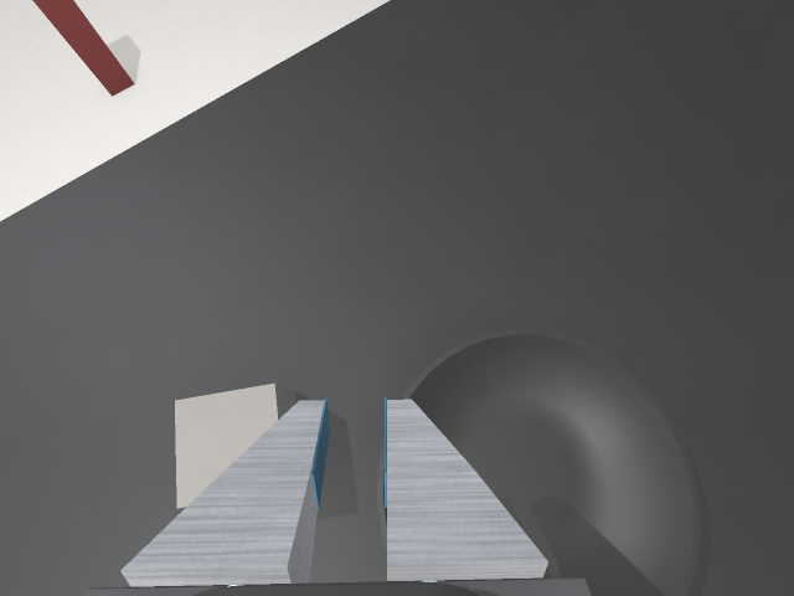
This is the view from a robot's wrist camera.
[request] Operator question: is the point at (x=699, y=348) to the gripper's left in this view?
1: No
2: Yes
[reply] 1
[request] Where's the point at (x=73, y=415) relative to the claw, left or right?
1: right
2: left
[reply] 2
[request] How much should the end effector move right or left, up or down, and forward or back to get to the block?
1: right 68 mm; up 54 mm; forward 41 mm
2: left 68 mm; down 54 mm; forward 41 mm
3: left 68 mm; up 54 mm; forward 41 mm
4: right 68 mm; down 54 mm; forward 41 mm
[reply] 2
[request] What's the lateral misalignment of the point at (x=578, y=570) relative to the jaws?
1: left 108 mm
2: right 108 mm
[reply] 2
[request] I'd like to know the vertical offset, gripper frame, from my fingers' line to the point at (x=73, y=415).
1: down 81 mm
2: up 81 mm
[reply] 1
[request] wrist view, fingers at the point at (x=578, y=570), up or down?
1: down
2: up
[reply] 1
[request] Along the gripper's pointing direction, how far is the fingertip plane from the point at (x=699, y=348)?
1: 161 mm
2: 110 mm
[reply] 2
